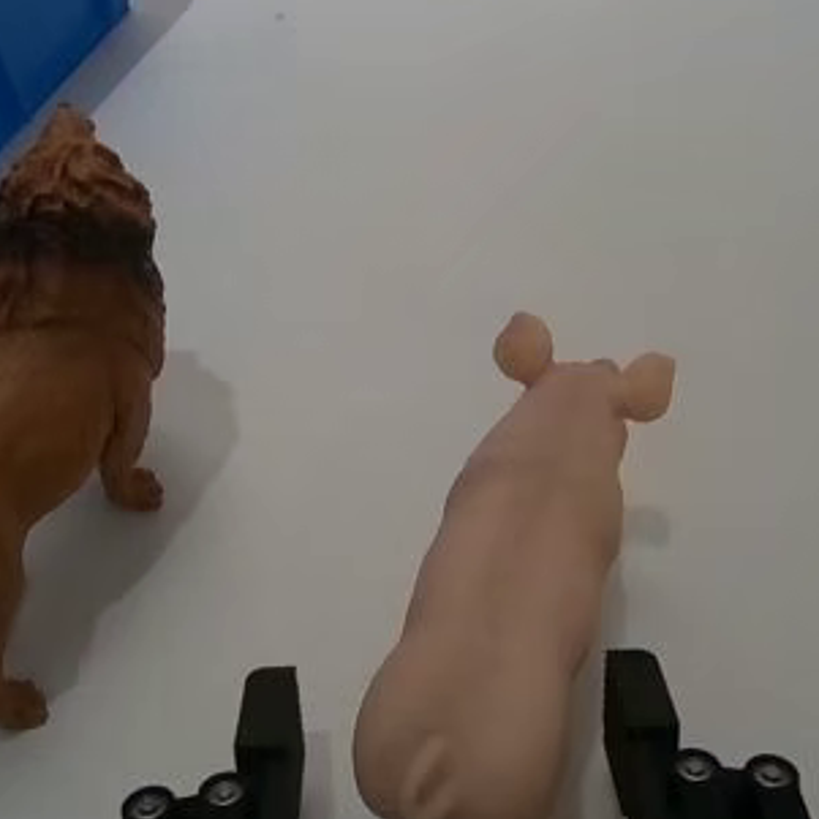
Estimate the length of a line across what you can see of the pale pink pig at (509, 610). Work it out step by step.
True size ~ 2.9 cm
Edge pixels: (417, 582), (594, 637)
Size in pixels = sqrt((594 - 417)**2 + (637 - 582)**2) = 185 px
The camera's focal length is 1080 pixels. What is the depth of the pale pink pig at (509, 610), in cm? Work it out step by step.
Distance = focal length * true size / size in pixels = 1080 * 2.9 / 185 = 16.9 cm
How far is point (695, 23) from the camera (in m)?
0.312
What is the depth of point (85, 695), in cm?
19.2
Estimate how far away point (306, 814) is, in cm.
18.0
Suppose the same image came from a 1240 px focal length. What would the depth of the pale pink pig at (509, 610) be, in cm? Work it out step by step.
Distance = focal length * true size / size in pixels = 1240 * 2.9 / 185 = 19.4 cm
